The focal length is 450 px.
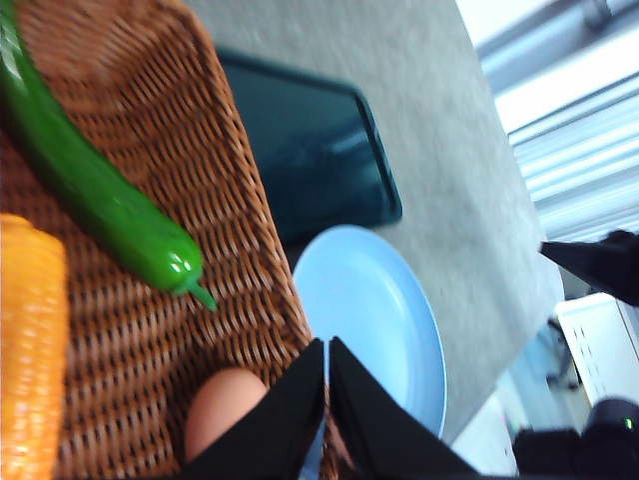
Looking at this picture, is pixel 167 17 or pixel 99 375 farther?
pixel 167 17

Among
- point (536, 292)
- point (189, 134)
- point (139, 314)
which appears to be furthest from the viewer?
point (536, 292)

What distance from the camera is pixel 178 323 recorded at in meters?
0.255

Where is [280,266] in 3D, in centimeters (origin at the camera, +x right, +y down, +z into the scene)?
(-3.0, 1.5, 25.6)

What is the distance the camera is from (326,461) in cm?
24.5

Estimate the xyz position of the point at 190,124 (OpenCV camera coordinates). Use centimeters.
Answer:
(-8.4, -6.7, 26.7)

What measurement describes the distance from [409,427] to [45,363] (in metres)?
0.145

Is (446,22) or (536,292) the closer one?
(536,292)

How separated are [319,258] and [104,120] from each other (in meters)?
0.185

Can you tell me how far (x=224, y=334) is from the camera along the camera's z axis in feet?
0.848

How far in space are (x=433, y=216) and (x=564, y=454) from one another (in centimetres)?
29.7

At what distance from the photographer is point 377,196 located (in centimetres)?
48.1

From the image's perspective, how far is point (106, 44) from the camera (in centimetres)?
25.8

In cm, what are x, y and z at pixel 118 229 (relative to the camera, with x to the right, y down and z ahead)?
(-10.3, -0.5, 21.9)

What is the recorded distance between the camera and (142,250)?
22.1 cm

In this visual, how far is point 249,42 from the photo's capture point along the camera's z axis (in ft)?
1.312

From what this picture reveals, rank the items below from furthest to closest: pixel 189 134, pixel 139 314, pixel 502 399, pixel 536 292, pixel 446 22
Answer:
1. pixel 446 22
2. pixel 536 292
3. pixel 502 399
4. pixel 189 134
5. pixel 139 314

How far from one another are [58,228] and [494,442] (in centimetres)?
47.7

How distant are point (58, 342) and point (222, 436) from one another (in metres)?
0.126

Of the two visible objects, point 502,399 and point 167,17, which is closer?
point 167,17

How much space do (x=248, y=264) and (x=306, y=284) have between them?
4.13 inches

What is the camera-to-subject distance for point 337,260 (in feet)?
1.295

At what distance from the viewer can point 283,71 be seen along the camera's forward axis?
0.422m
